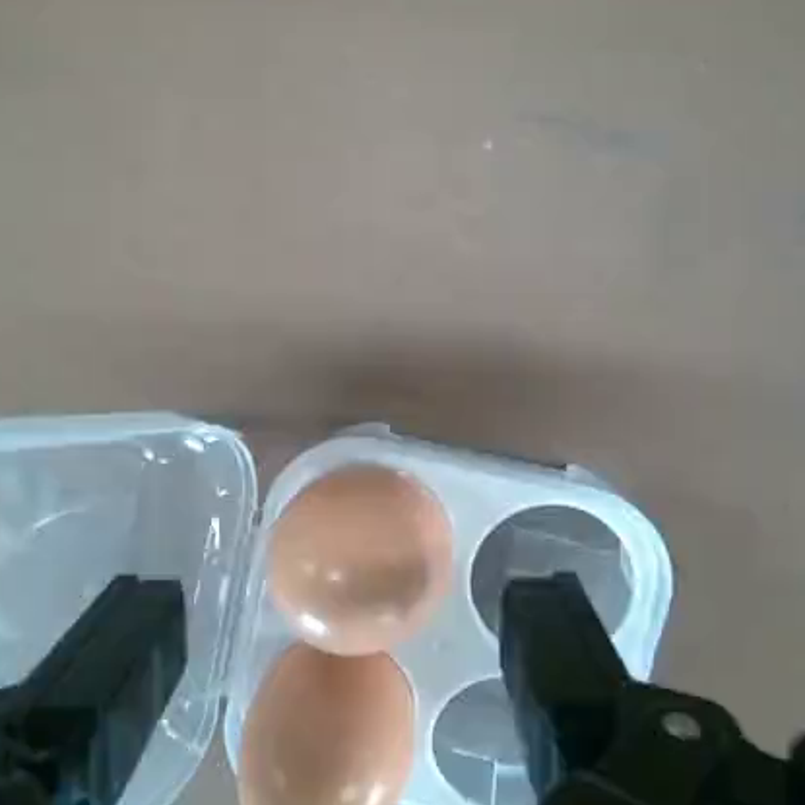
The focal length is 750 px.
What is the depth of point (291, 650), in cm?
19.3
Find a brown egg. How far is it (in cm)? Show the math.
Location: (361, 540)
Edge pixels: (359, 466), (359, 652)
Size in pixels = 652 − 466 = 186 px
Physical size ≈ 4.2 cm
Depth = focal length × physical size / size in pixels = 750 × 4.2 / 186 = 16.9 cm
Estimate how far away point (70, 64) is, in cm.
21.7
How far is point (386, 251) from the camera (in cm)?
21.5
